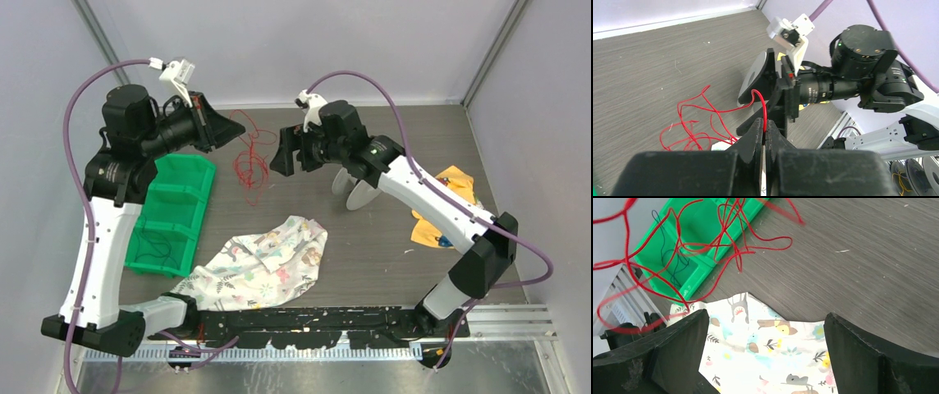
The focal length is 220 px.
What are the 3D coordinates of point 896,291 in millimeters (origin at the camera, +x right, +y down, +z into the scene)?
(211, -7, 354)

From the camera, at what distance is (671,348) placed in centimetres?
9.6

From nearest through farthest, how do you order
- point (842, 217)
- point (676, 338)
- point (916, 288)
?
point (676, 338), point (916, 288), point (842, 217)

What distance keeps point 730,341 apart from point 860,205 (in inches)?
14.27

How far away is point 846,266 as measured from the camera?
0.39 metres

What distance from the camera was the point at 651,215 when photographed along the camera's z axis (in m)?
0.65

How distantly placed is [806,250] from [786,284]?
75 millimetres

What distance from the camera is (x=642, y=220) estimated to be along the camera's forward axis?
2.090 ft

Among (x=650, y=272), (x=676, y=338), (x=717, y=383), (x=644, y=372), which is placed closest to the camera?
(x=644, y=372)

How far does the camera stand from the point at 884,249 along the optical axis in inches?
14.47

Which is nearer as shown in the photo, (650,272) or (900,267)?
(900,267)

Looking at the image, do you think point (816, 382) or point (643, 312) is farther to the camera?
point (643, 312)

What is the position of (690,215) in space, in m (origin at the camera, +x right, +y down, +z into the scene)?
(-0.187, -0.201, 0.550)

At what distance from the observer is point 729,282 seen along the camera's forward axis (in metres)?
0.50

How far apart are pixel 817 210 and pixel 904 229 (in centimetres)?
15.6

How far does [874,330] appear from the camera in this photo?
1.195 ft

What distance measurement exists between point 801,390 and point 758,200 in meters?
0.37

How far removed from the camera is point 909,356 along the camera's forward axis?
0.241 feet

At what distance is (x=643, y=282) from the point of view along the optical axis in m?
0.64

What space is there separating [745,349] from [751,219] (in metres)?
0.26

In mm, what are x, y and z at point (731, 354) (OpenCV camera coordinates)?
(-69, 118, 454)

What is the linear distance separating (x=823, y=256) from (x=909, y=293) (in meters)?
0.15
